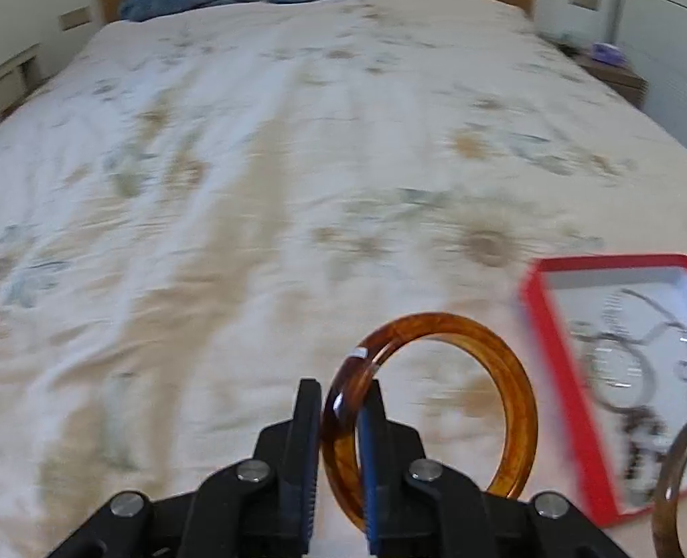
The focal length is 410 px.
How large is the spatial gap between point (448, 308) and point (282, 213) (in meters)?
0.19

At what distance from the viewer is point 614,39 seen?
1.44 meters

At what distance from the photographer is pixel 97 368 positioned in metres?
0.26

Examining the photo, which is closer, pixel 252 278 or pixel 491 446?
pixel 491 446

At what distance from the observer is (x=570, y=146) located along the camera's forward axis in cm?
51.3

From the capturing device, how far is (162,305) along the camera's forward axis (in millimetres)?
299

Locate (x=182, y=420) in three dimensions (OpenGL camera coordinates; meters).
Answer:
(-0.112, -0.098, -0.258)

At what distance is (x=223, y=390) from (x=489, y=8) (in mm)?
1424

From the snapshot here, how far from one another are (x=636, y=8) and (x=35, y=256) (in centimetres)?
221.5

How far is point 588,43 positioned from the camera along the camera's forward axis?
59.79 inches

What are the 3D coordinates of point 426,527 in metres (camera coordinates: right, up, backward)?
(0.016, -0.047, -0.066)

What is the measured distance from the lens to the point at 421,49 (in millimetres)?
860

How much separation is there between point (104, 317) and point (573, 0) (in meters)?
2.15

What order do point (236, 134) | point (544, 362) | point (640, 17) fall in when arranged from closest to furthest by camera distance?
point (544, 362) → point (236, 134) → point (640, 17)

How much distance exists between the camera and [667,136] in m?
0.59

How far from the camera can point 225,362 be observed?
0.950 ft

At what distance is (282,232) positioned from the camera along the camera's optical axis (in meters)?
0.38

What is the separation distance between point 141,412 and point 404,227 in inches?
10.68

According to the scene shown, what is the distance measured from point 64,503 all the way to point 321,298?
249 mm

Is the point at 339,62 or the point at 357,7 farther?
the point at 357,7

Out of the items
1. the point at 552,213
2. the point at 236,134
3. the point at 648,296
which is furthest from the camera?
the point at 236,134

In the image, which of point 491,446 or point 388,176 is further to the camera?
point 388,176

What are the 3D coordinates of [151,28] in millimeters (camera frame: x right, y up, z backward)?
(-606, 799, -1025)
